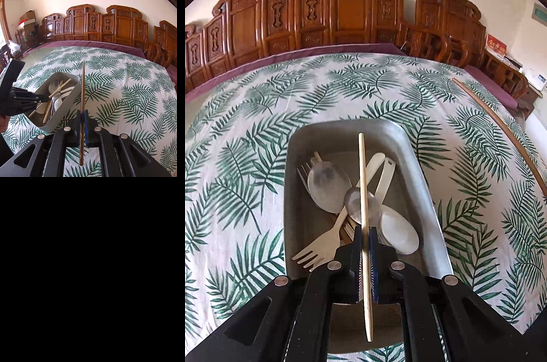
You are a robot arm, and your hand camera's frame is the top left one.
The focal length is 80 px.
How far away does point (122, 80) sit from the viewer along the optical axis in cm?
34.8

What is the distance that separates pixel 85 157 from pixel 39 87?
266mm

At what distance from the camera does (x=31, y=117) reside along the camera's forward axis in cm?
20.8

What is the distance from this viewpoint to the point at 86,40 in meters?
1.175

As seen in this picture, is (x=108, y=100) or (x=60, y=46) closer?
(x=108, y=100)

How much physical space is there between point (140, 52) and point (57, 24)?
149.5 centimetres

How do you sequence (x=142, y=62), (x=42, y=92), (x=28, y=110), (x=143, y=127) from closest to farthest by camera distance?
1. (x=28, y=110)
2. (x=143, y=127)
3. (x=42, y=92)
4. (x=142, y=62)

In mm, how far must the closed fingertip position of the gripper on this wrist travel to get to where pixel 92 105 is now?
144

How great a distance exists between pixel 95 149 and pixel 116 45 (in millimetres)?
1131

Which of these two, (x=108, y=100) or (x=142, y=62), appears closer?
(x=108, y=100)

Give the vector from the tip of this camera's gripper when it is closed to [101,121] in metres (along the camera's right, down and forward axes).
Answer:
(0.048, 0.054, 0.101)

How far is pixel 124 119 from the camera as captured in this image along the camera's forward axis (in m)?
0.228

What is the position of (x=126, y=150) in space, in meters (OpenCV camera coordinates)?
(0.031, 0.049, 0.048)

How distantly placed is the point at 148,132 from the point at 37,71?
61.5cm

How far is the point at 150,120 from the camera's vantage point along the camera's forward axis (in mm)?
211

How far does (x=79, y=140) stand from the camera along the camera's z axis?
66 millimetres

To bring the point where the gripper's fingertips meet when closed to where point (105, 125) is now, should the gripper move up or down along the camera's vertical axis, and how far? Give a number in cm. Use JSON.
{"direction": "down", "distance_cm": 6.2}

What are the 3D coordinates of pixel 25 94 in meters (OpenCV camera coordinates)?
(-0.171, 0.016, 0.180)

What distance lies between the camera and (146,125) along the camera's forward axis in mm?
204

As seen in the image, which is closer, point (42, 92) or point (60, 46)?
point (42, 92)

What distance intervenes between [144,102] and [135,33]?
3.608 feet

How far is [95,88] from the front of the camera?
321 mm

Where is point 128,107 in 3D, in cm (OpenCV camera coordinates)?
(13.8, 6.2, 25.6)

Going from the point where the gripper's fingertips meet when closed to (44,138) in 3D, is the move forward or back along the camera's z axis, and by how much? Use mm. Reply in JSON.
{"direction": "back", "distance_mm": 69}

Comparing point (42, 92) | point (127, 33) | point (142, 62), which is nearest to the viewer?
point (42, 92)

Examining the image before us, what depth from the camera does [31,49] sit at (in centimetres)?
121.9

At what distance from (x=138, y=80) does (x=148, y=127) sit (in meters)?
0.220
